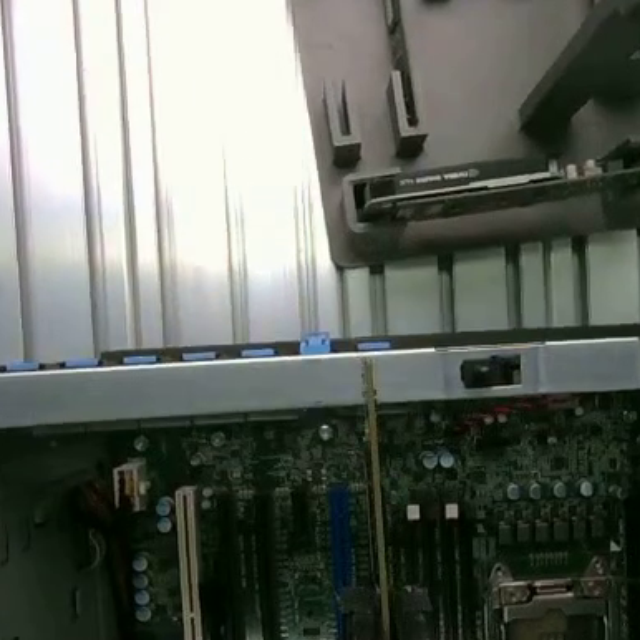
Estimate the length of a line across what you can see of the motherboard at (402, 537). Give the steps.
Physical size ~ 27.6 cm
Edge pixels: (130, 546), (627, 530)
Size in the image = sqrt((627 - 130)**2 + (546 - 530)**2) = 497 px
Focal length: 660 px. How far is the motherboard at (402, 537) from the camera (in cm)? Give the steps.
Depth = focal length * physical size / size in the image = 660 * 27.6 / 497 = 36.7 cm
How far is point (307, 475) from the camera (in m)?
0.359
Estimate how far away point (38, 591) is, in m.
0.263
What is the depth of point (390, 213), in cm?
31.2
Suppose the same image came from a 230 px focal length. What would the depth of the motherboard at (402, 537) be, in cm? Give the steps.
Depth = focal length * physical size / size in the image = 230 * 27.6 / 497 = 12.8 cm
